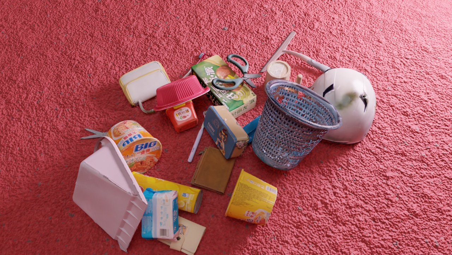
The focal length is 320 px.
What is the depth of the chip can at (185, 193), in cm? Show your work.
Edge pixels: (133, 175), (202, 194)
Real size across the view ≈ 20.4 cm
Apparent size = √((202 − 133)² + (194 − 175)²) = 72 px
Distance from the camera = focal length × real size ÷ apparent size = 320 × 20.4 ÷ 72 = 90.7 cm
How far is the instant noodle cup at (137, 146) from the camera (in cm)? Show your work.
Edge pixels: (121, 121), (152, 166)
Real size across the view ≈ 16.4 cm
Apparent size = √((152 − 121)² + (166 − 121)²) = 55 px
Distance from the camera = focal length × real size ÷ apparent size = 320 × 16.4 ÷ 55 = 95.4 cm
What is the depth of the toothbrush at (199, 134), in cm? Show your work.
Edge pixels: (207, 111), (189, 162)
Real size across the view ≈ 17.5 cm
Apparent size = √((207 − 189)² + (162 − 111)²) = 54 px
Distance from the camera = focal length × real size ÷ apparent size = 320 × 17.5 ÷ 54 = 103.7 cm
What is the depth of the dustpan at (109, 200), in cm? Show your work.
Edge pixels: (104, 136), (126, 251)
Real size across the view ≈ 31.6 cm
Apparent size = √((126 − 104)² + (251 − 136)²) = 117 px
Distance from the camera = focal length × real size ÷ apparent size = 320 × 31.6 ÷ 117 = 86.4 cm
